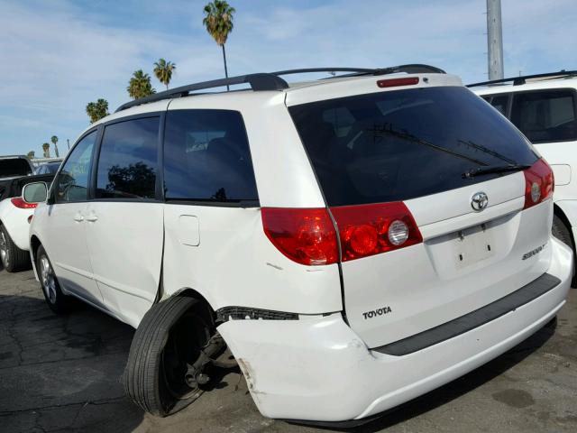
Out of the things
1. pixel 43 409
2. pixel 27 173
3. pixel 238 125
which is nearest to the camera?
pixel 238 125

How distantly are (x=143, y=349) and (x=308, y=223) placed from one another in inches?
52.0

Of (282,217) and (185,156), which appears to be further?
(185,156)

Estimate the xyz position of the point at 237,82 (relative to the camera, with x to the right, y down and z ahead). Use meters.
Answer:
(-0.28, -0.72, 3.12)

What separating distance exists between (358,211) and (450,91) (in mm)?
1142

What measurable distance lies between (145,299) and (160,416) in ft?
2.27

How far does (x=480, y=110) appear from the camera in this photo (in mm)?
3207

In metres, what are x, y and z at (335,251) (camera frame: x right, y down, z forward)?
(0.20, 0.14, 2.38)

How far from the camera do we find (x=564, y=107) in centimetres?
498

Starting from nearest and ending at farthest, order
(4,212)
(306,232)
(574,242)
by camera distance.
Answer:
(306,232)
(574,242)
(4,212)

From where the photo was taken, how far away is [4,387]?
3.95 m

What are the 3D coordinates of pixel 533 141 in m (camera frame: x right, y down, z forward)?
(2.15, -0.66, 5.07)

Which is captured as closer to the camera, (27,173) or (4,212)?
(4,212)

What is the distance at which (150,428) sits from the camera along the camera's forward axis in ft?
10.4

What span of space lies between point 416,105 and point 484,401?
1.59 m

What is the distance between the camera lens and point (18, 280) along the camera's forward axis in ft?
25.1

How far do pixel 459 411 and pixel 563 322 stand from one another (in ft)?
5.25

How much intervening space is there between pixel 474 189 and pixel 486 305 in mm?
566

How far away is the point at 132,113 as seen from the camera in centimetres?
387

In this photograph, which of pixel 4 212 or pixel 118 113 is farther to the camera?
pixel 4 212

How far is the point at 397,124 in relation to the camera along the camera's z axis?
9.00 feet

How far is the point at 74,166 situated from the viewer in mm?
4750

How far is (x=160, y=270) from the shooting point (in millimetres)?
3285
